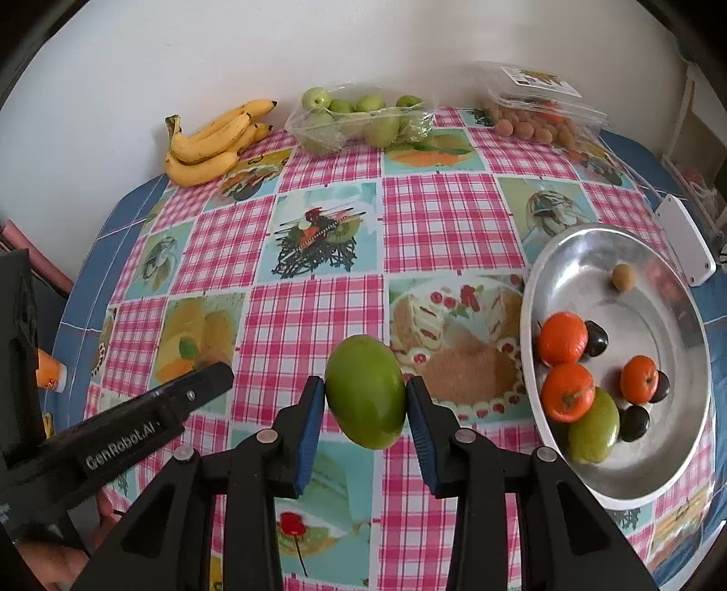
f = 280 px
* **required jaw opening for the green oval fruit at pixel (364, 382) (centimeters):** 3
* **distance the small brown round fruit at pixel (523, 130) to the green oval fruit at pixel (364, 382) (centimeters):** 38
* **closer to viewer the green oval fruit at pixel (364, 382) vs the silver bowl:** green oval fruit
